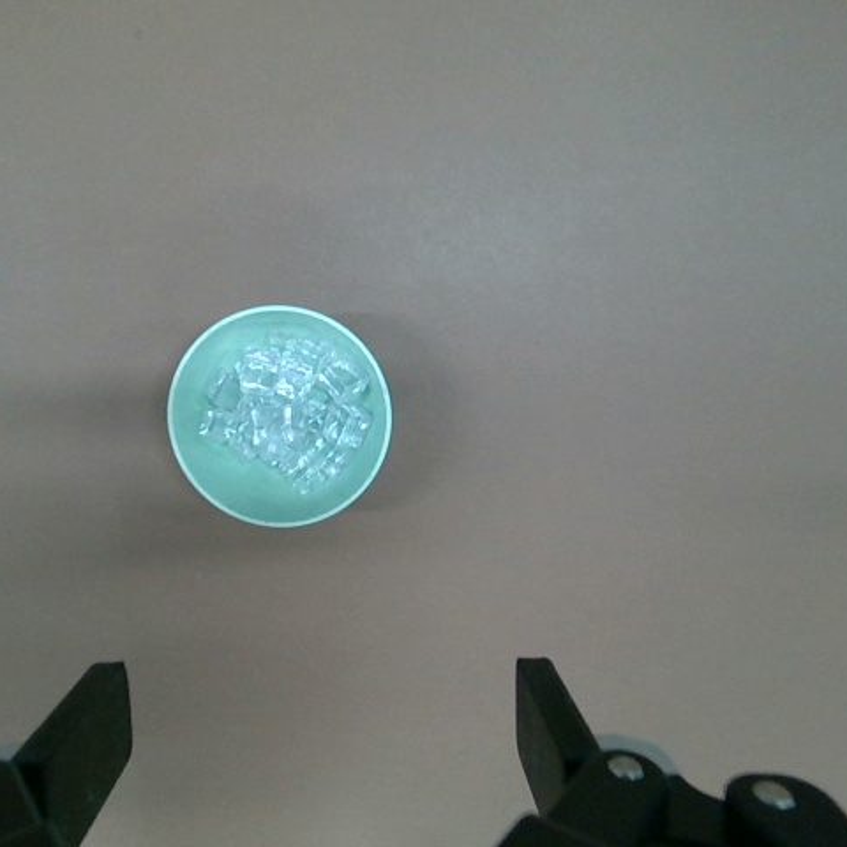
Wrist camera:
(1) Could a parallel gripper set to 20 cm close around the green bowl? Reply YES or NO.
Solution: YES
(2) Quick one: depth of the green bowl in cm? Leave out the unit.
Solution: 43.4
